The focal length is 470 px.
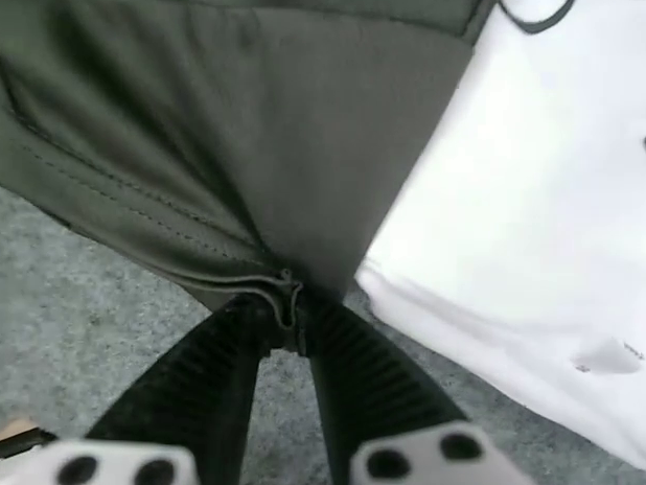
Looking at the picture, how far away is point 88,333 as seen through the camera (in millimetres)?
173

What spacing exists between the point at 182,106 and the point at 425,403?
4.00 inches

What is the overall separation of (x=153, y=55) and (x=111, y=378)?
0.119m

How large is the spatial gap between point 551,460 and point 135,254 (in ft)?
0.660

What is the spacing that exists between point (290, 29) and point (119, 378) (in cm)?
13.9

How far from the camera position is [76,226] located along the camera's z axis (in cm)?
14.4

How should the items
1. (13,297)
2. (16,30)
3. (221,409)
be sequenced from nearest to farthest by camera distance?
(221,409), (16,30), (13,297)

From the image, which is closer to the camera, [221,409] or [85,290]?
[221,409]

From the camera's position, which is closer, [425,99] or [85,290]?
[425,99]

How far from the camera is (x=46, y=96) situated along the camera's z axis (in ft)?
0.433

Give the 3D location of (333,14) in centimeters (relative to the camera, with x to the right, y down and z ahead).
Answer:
(0.3, -6.2, 12.7)

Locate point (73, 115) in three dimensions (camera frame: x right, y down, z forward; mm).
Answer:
(-71, -36, 133)

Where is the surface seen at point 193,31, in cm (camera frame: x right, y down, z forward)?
(-3.5, -5.8, 12.9)

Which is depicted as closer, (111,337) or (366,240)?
(366,240)

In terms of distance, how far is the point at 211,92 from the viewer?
133 millimetres

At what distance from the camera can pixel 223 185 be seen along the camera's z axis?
0.141 metres

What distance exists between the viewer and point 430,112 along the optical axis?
13.2 cm

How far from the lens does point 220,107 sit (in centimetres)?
13.5

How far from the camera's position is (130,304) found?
0.170m

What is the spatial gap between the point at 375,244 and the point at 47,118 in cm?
10.2

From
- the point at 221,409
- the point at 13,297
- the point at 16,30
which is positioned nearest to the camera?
the point at 221,409

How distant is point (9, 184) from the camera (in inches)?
5.55
